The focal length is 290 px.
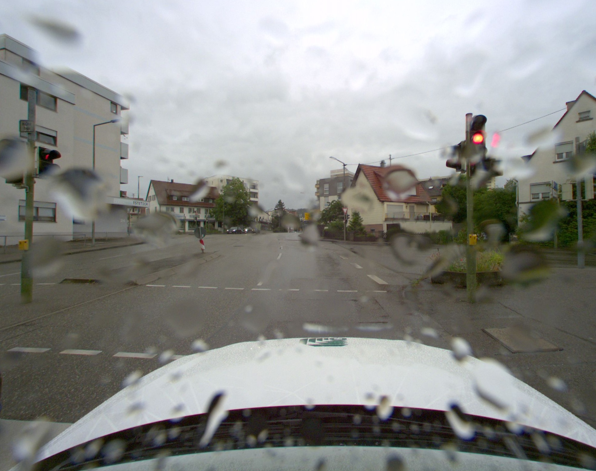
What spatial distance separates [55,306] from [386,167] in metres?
35.9

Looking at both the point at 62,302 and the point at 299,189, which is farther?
the point at 299,189

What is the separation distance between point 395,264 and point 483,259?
5111 mm

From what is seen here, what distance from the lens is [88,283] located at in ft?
26.2

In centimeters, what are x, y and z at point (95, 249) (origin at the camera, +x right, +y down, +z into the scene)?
(-1234, 80, 1906)

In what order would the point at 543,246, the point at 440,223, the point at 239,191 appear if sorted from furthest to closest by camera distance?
the point at 239,191 → the point at 440,223 → the point at 543,246

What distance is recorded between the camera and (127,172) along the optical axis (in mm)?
33714

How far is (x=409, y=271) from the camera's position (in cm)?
1007

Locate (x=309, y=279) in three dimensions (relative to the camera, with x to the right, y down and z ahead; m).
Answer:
(0.38, 1.27, 8.59)

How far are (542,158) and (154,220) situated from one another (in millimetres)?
75444

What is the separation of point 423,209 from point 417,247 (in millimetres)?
16480

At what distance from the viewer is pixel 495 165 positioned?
4912 mm

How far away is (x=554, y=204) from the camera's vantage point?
59.8ft

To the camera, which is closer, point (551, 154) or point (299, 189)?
point (551, 154)

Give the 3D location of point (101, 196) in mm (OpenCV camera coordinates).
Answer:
(-18427, -3714, 29161)

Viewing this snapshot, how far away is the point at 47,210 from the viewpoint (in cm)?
2468

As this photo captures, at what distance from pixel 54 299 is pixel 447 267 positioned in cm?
860

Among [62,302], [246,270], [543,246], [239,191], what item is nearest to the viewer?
[62,302]

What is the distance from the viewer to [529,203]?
2171cm

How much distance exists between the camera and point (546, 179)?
824 inches

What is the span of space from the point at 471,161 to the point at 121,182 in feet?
118

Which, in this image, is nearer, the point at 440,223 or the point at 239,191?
the point at 440,223

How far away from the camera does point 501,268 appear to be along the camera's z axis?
7.11 metres
